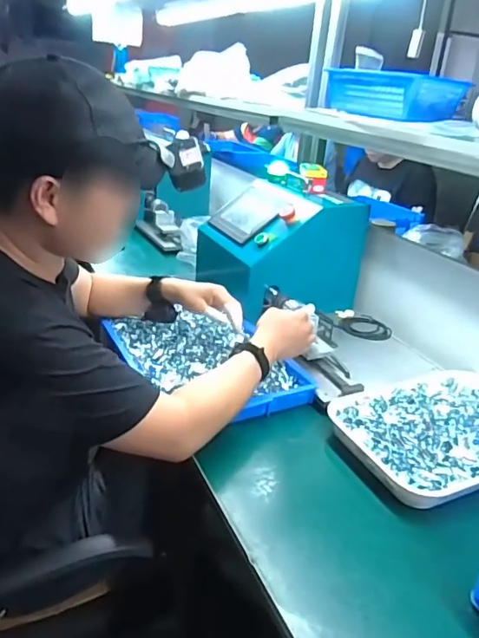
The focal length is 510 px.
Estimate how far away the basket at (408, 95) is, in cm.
119.6
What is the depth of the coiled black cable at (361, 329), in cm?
115.5
